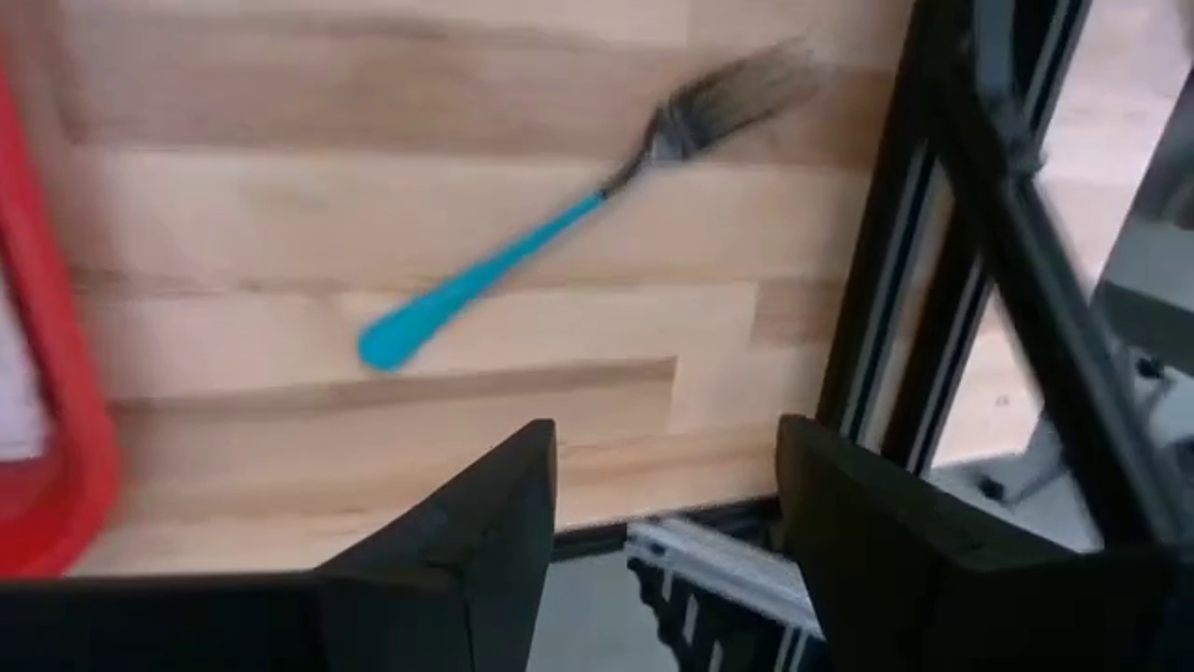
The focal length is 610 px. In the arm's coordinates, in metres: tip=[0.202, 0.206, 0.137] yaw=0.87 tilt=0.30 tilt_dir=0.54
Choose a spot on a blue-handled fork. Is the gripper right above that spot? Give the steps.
Blue-handled fork: at (558, 228)
Spot straight below the gripper: (526, 220)
Error right in the image ≈ 0.013 m
Error up in the image ≈ -0.003 m
Image right, in the arm's axes = (cos(yaw), sin(yaw)) = (cos(0.87), sin(0.87)) = (0.645, 0.764)
Image up, in the arm's axes = (-sin(yaw), cos(yaw)) = (-0.764, 0.645)
Move = error right · image right + error up · image up = 0.013 · (0.645, 0.764) + (-0.003) · (-0.764, 0.645) = (0.011, 0.008) m
Goal = tip + move = (0.202, 0.206) + (0.011, 0.008) = (0.213, 0.214) m
Length of the move = √(0.011² + 0.008²) = 0.014 m
Lined up (within 0.02 m)? 0.014 < 0.02, so yes
